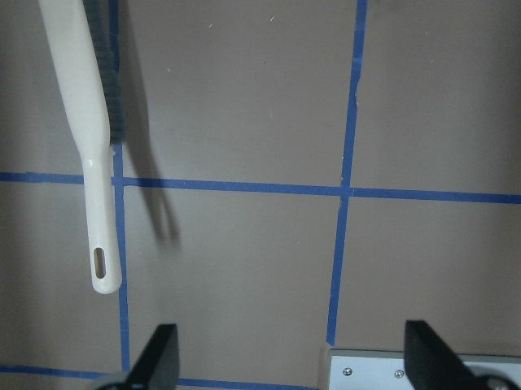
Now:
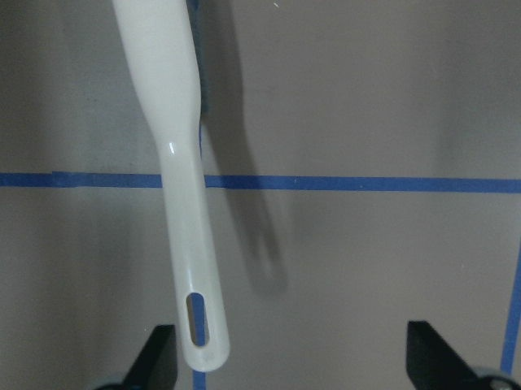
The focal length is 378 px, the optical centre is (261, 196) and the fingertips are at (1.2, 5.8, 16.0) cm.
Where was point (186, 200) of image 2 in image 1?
[97, 195]
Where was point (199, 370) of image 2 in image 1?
[100, 292]
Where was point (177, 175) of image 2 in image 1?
[91, 180]
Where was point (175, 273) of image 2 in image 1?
[89, 236]
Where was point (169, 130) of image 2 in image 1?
[88, 152]
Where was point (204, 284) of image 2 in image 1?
[104, 242]
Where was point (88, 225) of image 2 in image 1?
[49, 208]
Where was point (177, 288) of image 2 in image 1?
[90, 245]
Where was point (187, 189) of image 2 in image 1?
[97, 189]
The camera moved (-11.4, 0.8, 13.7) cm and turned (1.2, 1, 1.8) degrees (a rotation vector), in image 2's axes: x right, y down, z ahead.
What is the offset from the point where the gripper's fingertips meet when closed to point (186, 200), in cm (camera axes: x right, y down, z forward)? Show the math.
Same point in image 1: (97, 195)
Lens distortion: small
With the camera's turn undone = (97, 195) rotated by (-1.2, -1, -1.8) degrees = (89, 208)
Shift in x = 89 − 186 = -97 px
Pixels from centre = 89 − 261 = -172 px
Depth = (focal length × move right − pixels from centre × move ahead) ÷ shift = (378 × (-11.4) − (-172) × 13.7) ÷ (-97) = (-4309.2 − (-2356.4)) ÷ (-97) = -1952.8 ÷ (-97) = 20.1 cm
Right of the camera = (x − centre x) × depth ÷ focal length = (186 − 261) × 20.1 ÷ 378 = -4.0 cm
Down from the camera = (y − centre y) × depth ÷ focal length = (200 − 196) × 20.1 ÷ 378 = 0.2 cm
Offset = (right, down, depth) − fingertips = (-4.0, 0.2, 20.1) − (1.2, 5.8, 16.0) = (-5.2, -5.6, 4.1) cm
Would closing now pinch that exact spot? no
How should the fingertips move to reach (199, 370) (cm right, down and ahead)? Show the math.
Same point in image 1: (100, 292)
Lens distortion: small
With the camera's turn undone = (100, 292) rotated by (-1.2, -1, -1.8) degrees = (94, 306)
Shift in x = 94 − 199 = -105 px
Pixels from centre = 94 − 261 = -167 px
Depth = (focal length × move right − pixels from centre × move ahead) ÷ shift = (378 × (-11.4) − (-167) × 13.7) ÷ (-105) = (-4309.2 − (-2287.9)) ÷ (-105) = -2021.3 ÷ (-105) = 19.3 cm
Right of the camera = (x − centre x) × depth ÷ focal length = (199 − 261) × 19.3 ÷ 378 = -3.2 cm
Down from the camera = (y − centre y) × depth ÷ focal length = (370 − 196) × 19.3 ÷ 378 = 8.9 cm
Offset = (right, down, depth) − fingertips = (-3.2, 8.9, 19.3) − (1.2, 5.8, 16.0) = (-4.4, 3.1, 3.3) cm
Would closing now pinch that exact spot? no
